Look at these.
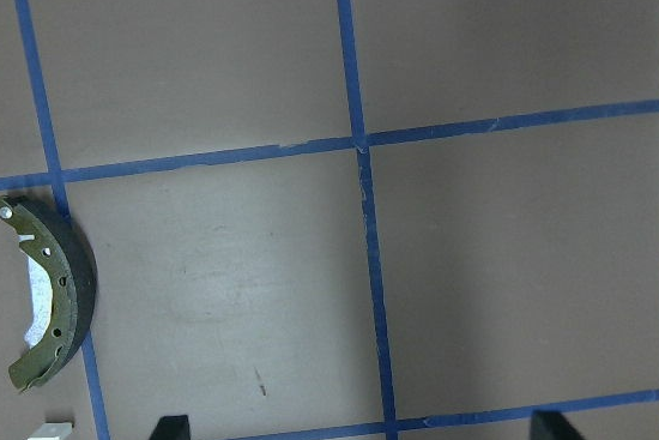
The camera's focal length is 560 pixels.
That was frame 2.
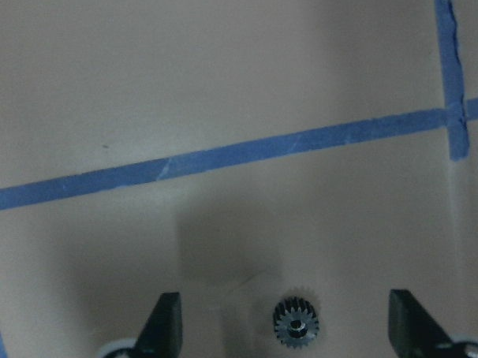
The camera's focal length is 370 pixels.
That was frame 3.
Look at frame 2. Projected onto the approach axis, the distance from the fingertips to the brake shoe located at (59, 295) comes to 27 centimetres.
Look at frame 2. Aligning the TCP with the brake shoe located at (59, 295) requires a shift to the left.
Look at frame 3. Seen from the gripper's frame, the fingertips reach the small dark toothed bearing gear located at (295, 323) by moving 1 centimetre to the right, 2 centimetres down and 2 centimetres forward.
